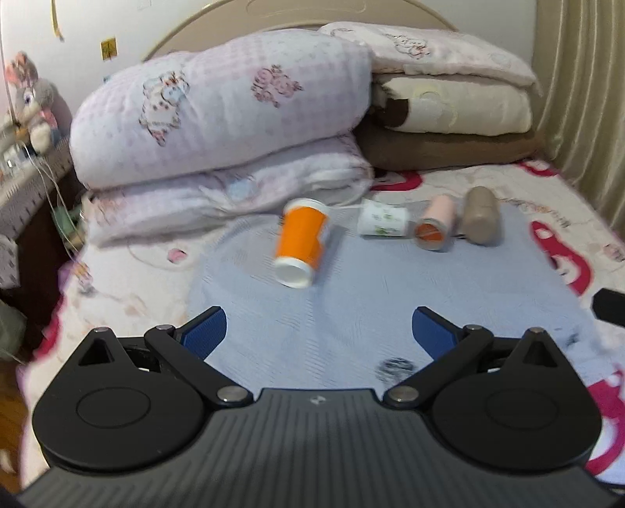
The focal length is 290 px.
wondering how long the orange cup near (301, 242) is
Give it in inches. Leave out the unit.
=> 6.0
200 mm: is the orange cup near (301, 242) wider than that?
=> No
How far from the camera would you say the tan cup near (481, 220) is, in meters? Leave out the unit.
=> 0.458
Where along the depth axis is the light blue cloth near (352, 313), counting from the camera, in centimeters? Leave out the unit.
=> 41.2
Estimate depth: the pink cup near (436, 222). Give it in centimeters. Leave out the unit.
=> 46.3
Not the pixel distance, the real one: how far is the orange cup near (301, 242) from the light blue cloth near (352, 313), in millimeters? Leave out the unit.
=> 131
